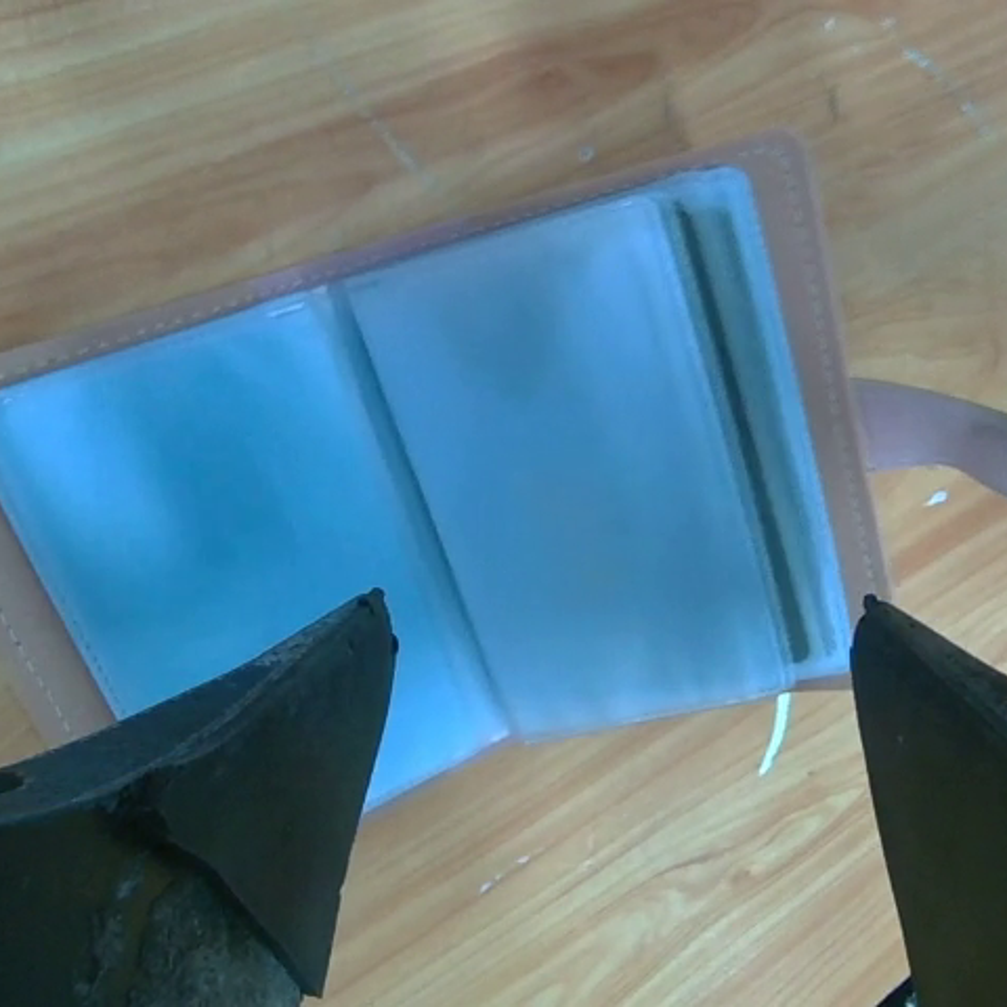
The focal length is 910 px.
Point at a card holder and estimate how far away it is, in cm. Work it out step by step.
Location: (420, 464)
Endpoints: (326, 258), (466, 761)
Apparent size = √((466 - 326)² + (761 - 258)²) = 522 px
Real size ≈ 10.0 cm
Distance from the camera = focal length × real size / apparent size = 910 × 10.0 / 522 = 17.4 cm
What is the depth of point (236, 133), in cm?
15.1
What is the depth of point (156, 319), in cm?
15.1
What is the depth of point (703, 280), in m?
0.146
